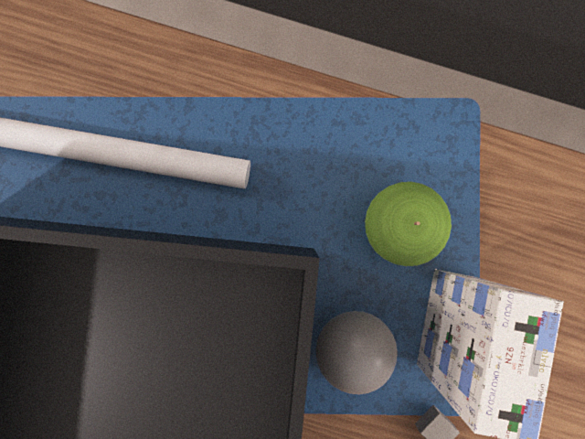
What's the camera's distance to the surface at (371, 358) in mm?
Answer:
421mm
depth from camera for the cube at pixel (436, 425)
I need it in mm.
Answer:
461mm
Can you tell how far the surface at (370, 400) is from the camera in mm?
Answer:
486mm
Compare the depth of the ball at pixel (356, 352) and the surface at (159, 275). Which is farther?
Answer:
the surface at (159, 275)
